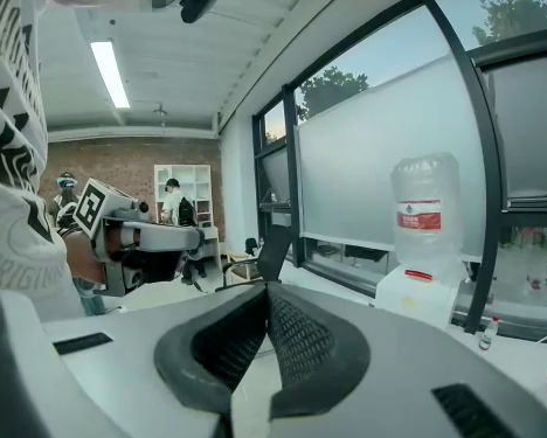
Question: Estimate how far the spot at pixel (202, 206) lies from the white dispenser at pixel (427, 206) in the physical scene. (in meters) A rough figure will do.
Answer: 3.23m.

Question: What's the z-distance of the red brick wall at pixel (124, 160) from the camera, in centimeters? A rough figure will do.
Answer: 248cm.

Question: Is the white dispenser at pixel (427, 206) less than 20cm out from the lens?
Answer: No.

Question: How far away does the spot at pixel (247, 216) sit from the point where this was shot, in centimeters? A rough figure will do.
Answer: 271cm.

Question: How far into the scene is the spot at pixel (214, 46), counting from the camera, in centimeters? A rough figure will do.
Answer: 129cm.

